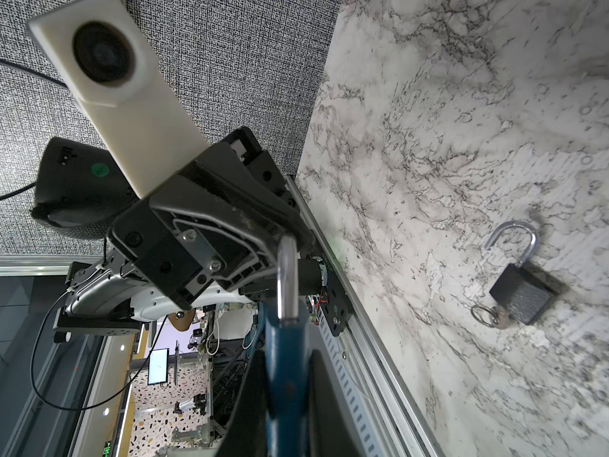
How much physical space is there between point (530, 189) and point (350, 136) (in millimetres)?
268

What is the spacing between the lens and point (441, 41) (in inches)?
10.66

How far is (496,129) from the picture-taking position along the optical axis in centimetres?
22.1

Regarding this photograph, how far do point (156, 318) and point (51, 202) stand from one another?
313 mm

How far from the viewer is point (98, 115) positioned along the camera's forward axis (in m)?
0.109

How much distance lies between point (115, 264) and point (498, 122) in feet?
1.353

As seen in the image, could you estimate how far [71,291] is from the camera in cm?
35.2

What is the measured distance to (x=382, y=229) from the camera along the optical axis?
0.347 meters

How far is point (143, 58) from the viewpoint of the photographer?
0.108 m

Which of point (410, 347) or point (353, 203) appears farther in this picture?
point (353, 203)

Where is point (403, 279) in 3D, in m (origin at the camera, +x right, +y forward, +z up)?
(0.116, 0.311, -0.056)

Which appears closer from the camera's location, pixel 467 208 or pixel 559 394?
pixel 559 394

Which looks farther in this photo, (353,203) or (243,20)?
(243,20)

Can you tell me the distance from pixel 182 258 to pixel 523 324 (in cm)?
24.8

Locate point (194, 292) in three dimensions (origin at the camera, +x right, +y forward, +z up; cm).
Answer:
(-6.9, 15.7, -3.7)

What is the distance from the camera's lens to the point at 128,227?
0.397ft

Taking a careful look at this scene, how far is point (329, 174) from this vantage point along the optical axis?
0.486 m

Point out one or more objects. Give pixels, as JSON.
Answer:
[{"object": "lit screen", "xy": [157, 365]}, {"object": "speckled floor", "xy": [159, 428]}]
